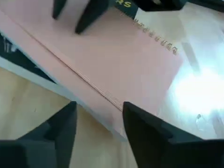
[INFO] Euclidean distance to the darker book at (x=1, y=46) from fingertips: 0.110 m.
